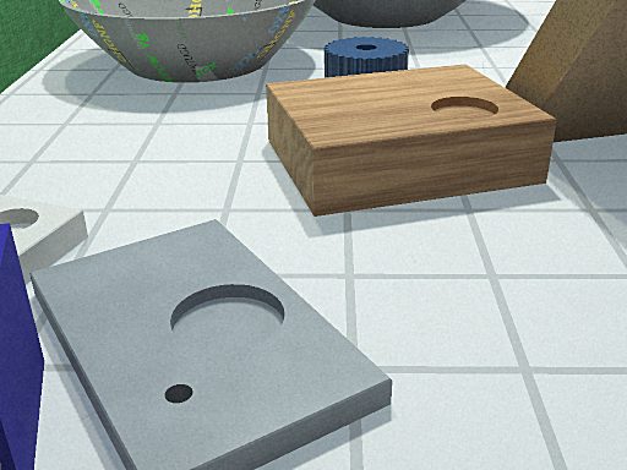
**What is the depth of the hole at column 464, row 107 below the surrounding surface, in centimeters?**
0.4

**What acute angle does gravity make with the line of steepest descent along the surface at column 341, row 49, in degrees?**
89

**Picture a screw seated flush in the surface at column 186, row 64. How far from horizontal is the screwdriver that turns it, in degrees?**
41

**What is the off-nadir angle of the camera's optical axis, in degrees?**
60

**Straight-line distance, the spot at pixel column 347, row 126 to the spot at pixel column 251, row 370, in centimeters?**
13.3

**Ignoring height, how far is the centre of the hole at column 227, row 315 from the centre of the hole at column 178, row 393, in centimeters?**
3.6

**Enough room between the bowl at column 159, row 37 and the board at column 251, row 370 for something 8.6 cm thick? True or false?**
true

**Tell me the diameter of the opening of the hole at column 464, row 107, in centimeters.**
2.9

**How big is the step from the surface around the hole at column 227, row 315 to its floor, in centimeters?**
0.5

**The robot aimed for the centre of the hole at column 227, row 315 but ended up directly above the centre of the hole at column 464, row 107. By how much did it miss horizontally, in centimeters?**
15.5

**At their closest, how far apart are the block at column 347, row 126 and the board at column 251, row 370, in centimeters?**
4.1

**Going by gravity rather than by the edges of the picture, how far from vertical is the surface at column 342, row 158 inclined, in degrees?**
0

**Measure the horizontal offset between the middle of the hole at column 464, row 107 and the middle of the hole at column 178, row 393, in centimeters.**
18.8

